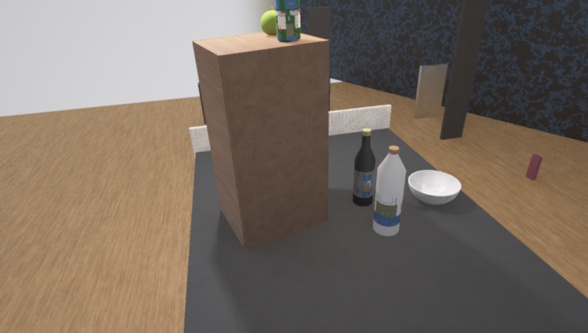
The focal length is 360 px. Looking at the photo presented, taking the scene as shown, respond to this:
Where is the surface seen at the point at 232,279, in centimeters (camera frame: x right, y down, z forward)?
(-18.4, 33.8, 107.9)

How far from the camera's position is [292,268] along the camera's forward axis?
43.64 inches

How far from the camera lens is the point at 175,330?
1960 millimetres

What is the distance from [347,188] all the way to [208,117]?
2.126ft

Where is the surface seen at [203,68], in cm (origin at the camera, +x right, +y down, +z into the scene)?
(-26.6, -28.9, 105.7)

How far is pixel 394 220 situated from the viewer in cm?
119.1

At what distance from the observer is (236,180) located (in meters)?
1.062

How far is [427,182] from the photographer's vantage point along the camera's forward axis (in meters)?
1.457

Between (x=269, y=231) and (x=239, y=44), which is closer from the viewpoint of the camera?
(x=239, y=44)

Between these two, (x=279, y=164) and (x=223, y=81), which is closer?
(x=223, y=81)

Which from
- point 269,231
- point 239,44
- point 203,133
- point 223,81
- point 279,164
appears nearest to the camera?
point 223,81

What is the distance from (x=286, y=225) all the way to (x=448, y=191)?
2.186ft

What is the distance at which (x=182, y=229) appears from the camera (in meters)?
2.738

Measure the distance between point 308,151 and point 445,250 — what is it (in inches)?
21.29

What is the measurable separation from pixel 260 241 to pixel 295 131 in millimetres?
392

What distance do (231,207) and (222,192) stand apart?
0.096 metres

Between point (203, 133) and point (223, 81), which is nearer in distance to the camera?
point (223, 81)

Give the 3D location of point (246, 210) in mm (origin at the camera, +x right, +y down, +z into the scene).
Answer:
(-148, 137, 1117)

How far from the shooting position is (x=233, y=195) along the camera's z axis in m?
1.140

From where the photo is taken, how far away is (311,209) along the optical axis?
4.091 feet

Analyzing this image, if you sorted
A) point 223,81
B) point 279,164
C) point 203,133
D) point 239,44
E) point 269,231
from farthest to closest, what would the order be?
point 203,133 → point 269,231 → point 279,164 → point 239,44 → point 223,81

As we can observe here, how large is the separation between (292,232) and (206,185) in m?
0.509

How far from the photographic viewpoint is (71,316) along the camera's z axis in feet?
6.805
